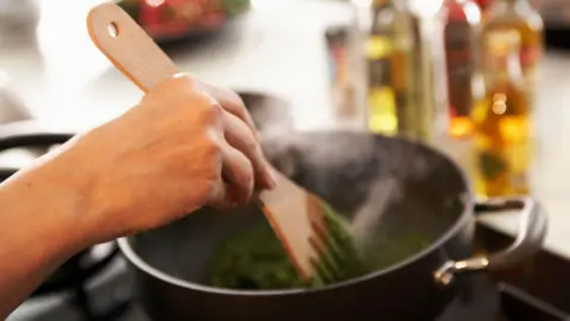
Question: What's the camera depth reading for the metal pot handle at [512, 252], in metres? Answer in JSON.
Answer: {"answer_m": 0.947}

